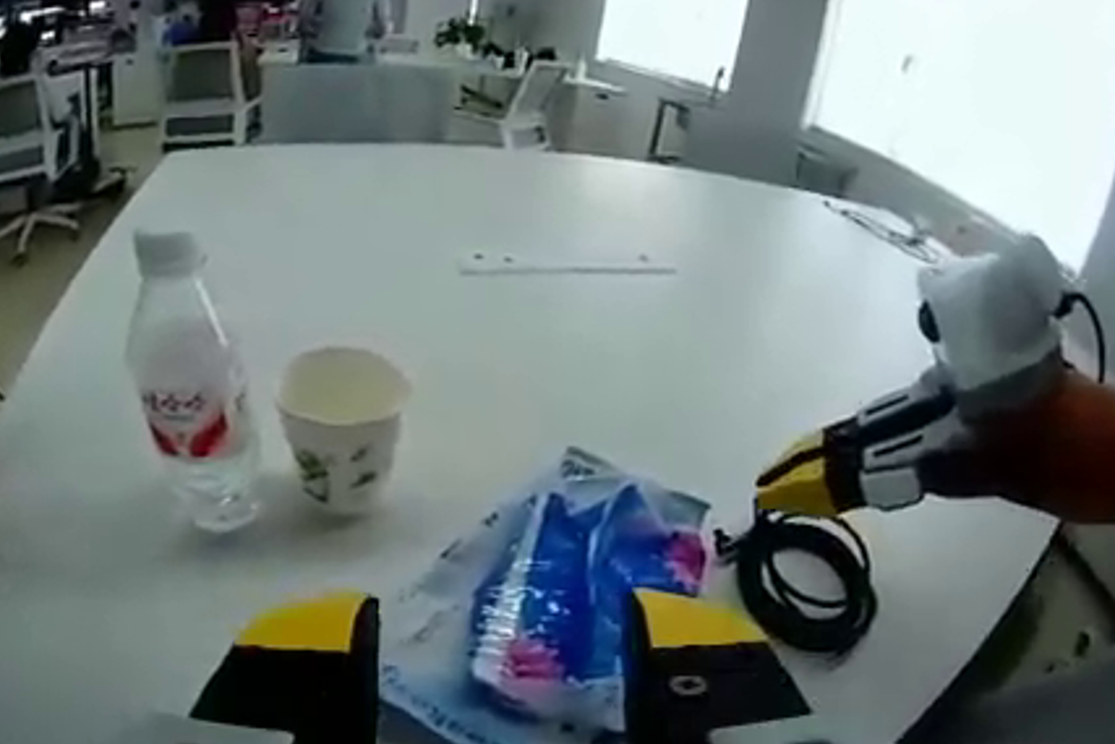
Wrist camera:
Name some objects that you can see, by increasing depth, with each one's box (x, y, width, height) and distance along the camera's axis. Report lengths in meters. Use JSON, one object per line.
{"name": "clear plastic water bottle", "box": [128, 232, 131, 301], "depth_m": 0.212}
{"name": "blue plastic packet", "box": [470, 452, 235, 282], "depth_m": 0.246}
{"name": "coiled black cable", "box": [715, 512, 162, 146], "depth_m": 0.267}
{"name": "white paper cup", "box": [277, 347, 133, 167], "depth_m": 0.303}
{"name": "white plastic strip", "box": [457, 251, 219, 26], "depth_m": 0.616}
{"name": "white office chair", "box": [162, 42, 97, 109], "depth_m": 2.114}
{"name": "white office chair", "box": [452, 60, 117, 89], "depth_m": 2.533}
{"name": "green potted plant", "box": [433, 16, 53, 41], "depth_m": 3.119}

